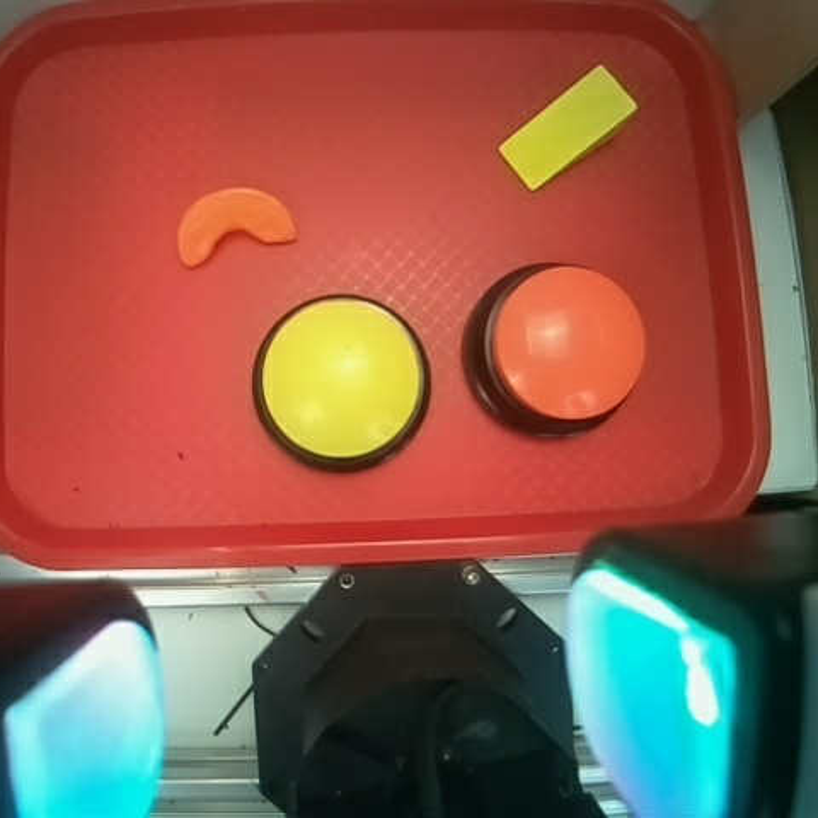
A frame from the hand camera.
Q: Find the depth of the rectangle seen at (x=568, y=126). Roughly is fine.
A: about 0.28 meters
Q: What does the rectangle seen at (x=568, y=126) measure across? Roughly is fine.
A: about 0.03 meters
Q: longest dimension the rectangle seen at (x=568, y=126)
Roughly is fine.
A: about 0.07 meters
